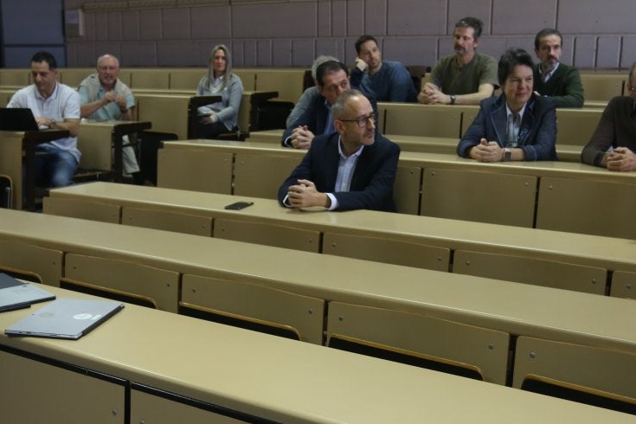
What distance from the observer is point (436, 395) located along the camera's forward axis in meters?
1.50

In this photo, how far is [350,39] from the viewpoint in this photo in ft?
31.7

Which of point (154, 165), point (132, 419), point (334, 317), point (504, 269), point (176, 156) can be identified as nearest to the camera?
point (132, 419)

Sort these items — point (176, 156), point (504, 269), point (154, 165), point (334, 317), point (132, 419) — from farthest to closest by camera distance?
point (154, 165) → point (176, 156) → point (504, 269) → point (334, 317) → point (132, 419)

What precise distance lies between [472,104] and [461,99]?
0.29 feet

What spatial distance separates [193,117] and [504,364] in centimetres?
508

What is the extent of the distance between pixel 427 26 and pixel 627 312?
749 centimetres

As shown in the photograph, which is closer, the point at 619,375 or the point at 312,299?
the point at 619,375

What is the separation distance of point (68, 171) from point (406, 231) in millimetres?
3274

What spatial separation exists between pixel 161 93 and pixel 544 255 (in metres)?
5.95

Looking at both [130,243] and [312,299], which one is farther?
[130,243]

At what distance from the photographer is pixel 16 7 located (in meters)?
12.2

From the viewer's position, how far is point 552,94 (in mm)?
5470

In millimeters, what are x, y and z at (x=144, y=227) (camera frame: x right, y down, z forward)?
(-756, 67, 3401)

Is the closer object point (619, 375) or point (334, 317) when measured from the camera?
point (619, 375)

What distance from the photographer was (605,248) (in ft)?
8.82

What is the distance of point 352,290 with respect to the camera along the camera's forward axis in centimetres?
216

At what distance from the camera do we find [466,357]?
6.18 ft

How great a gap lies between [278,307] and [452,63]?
4140mm

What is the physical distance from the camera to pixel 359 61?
19.9ft

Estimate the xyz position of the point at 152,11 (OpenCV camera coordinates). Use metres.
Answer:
(-2.35, -2.83, 11.27)

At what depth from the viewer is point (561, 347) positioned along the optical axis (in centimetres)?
179

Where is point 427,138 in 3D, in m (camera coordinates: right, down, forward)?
(0.73, -0.49, 5.39)
